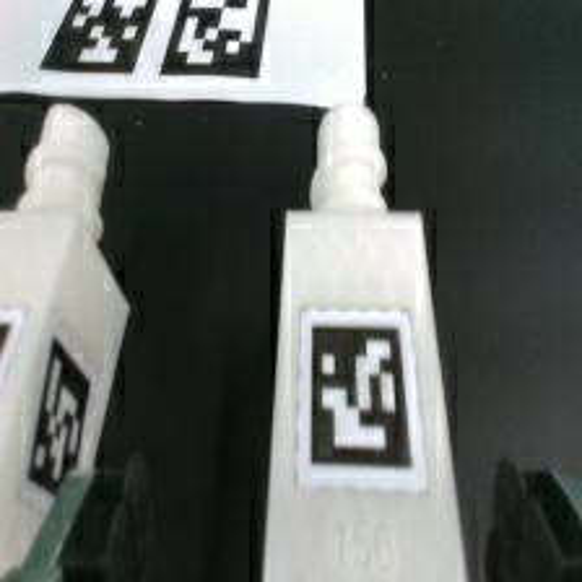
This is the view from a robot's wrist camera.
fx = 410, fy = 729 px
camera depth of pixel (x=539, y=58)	19.3 centimeters.
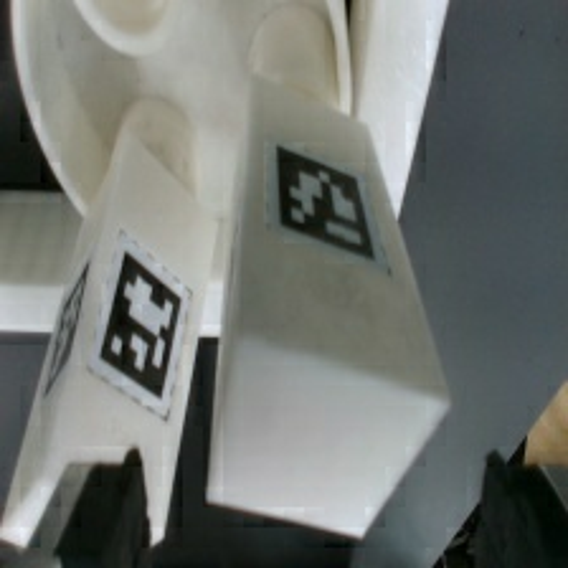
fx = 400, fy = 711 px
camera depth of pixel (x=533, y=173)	18.3 centimeters.
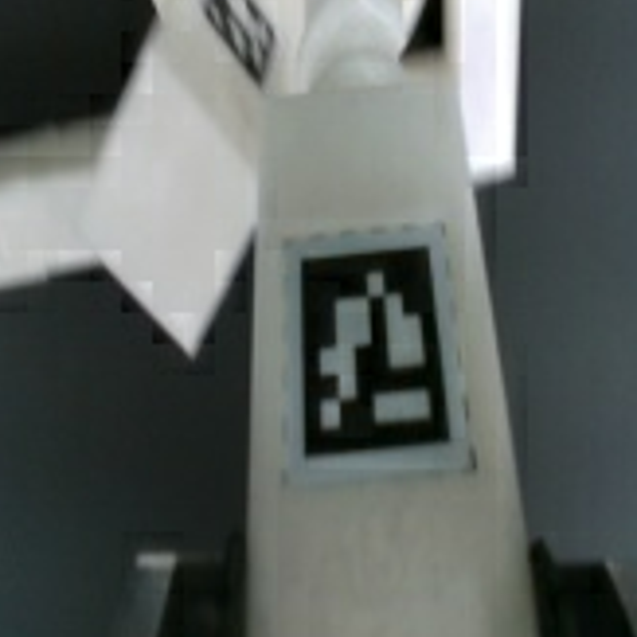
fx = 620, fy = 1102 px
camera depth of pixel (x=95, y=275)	25.9 centimeters.
